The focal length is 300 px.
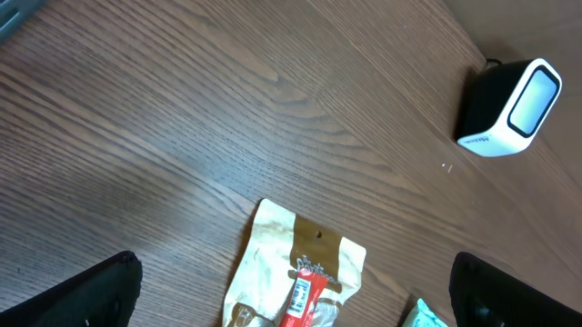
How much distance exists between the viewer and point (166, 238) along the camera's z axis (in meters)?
0.249

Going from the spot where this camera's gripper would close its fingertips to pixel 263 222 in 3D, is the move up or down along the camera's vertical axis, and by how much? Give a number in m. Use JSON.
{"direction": "down", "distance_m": 0.022}

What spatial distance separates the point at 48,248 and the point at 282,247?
180 mm

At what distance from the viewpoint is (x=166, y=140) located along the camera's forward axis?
9.76 inches

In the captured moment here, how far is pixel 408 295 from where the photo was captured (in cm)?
39.3

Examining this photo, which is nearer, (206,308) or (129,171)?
(129,171)

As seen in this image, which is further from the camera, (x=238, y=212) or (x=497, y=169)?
(x=497, y=169)

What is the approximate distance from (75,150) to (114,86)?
0.056 metres

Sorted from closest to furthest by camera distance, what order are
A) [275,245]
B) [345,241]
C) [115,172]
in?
[115,172], [275,245], [345,241]

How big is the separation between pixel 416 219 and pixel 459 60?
0.810 feet

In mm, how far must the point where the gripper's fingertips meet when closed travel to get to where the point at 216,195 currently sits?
186

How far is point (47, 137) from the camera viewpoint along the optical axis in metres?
0.210

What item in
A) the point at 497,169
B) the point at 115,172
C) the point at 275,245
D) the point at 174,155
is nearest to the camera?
the point at 115,172

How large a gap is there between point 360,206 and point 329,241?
5.9 centimetres

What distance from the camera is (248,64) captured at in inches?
11.06

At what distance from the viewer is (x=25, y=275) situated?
20.6cm

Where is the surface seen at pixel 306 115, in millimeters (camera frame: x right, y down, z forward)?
(15, -51, 312)

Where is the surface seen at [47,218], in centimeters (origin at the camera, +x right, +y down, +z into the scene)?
(-17.6, 3.9, 21.1)

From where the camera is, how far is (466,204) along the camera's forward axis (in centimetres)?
45.1

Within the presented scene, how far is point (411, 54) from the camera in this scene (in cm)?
38.8

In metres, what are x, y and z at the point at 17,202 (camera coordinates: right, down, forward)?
(-0.190, 0.027, 0.203)

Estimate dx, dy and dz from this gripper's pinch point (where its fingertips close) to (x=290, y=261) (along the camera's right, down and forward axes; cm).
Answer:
(0.0, 5.7, 18.1)

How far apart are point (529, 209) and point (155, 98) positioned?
0.650m

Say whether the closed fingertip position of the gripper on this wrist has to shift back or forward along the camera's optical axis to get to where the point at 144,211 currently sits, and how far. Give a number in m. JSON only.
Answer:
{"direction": "forward", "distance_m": 0.145}

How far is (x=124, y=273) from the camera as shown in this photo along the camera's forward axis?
0.082 m

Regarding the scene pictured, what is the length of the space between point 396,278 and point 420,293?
0.055m

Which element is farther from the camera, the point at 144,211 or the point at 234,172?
the point at 234,172
